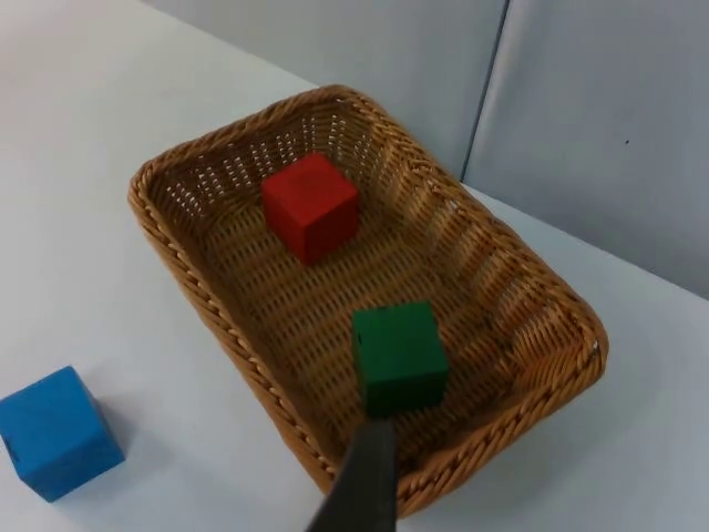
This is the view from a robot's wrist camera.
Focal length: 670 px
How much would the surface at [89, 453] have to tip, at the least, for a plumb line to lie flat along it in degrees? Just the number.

1

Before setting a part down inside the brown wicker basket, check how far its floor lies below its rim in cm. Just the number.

5.6

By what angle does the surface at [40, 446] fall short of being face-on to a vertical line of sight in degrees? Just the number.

1

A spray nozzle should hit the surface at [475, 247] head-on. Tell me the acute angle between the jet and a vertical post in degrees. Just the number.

69

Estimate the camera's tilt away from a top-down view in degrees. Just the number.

34

